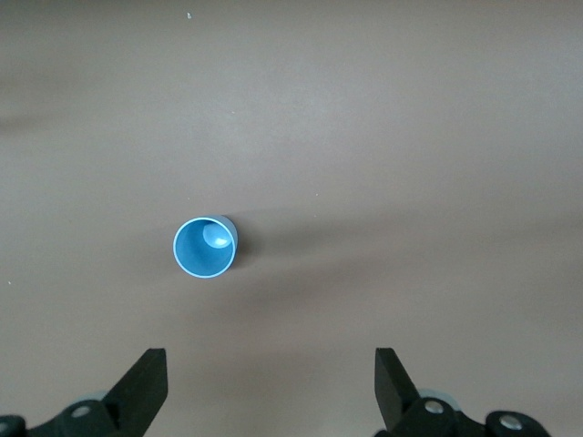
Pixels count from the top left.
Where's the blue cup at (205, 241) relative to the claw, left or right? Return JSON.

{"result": "left"}

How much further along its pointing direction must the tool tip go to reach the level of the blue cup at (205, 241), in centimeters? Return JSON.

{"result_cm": 37.5}

